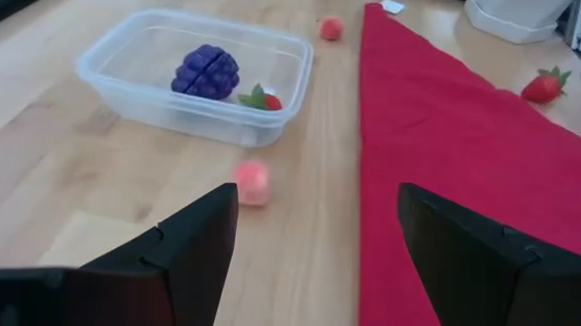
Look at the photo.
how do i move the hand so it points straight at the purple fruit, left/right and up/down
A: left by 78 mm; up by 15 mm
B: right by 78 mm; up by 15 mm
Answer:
A
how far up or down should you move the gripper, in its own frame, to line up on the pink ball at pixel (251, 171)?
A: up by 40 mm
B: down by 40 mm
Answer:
B
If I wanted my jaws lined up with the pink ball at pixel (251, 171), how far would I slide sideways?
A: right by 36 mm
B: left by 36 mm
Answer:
B
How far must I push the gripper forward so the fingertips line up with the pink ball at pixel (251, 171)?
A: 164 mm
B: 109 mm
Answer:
B
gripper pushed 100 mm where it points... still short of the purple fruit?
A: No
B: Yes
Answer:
B
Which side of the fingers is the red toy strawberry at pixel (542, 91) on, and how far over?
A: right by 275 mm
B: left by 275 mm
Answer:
A
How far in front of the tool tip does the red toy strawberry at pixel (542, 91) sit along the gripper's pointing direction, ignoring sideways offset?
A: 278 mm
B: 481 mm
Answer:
A
